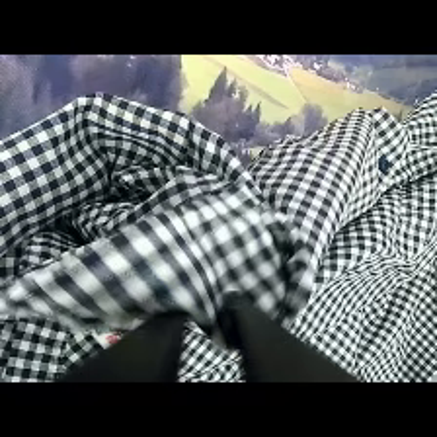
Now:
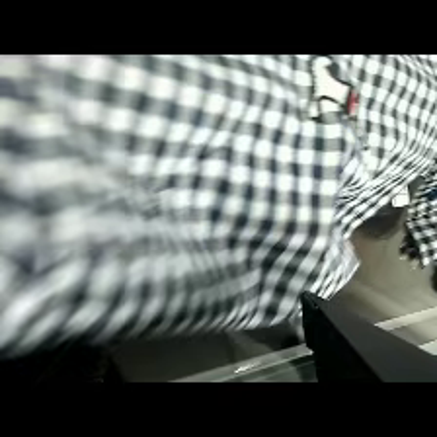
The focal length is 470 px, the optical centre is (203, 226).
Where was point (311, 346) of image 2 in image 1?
on the gripper
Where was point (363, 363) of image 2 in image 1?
on the gripper
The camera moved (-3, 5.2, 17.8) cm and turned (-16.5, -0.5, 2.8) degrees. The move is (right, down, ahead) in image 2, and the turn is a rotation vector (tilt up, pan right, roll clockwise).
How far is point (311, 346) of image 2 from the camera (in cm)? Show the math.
Match in image 1: it moves with the camera, so can't triangulate
Depth ≈ 12.0 cm
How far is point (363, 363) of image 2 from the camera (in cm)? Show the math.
Match in image 1: it moves with the camera, so can't triangulate
Depth ≈ 10.1 cm
